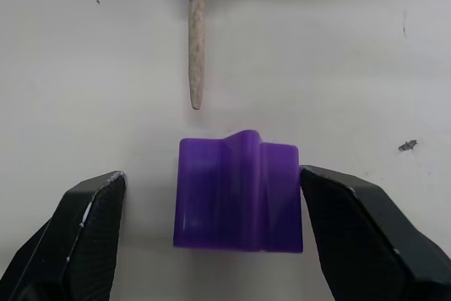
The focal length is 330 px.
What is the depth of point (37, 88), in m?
0.11
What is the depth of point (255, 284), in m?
0.10
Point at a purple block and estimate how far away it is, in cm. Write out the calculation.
Position in the image: (237, 182)
Opposite edges: (177, 188), (299, 192)
Size in the image = √((299 - 177)² + (192 - 188)²) = 122 px
True size ≈ 3.3 cm
Distance = focal length × true size / size in the image = 330 × 3.3 / 122 = 8.9 cm
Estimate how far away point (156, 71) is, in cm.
11.4
